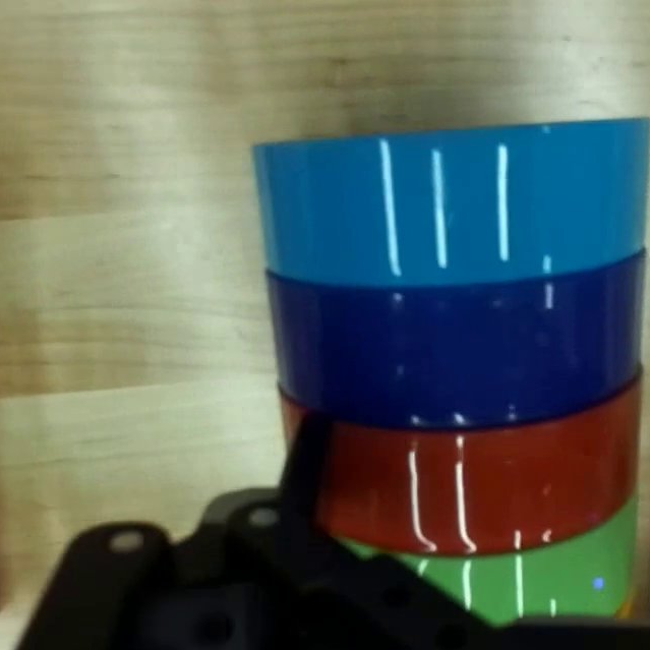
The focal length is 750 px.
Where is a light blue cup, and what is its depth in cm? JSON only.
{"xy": [492, 204], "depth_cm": 13.2}
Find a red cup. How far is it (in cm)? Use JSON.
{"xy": [433, 491], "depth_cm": 14.8}
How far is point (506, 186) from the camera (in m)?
0.131
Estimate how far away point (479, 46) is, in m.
0.213
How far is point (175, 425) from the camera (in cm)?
23.9
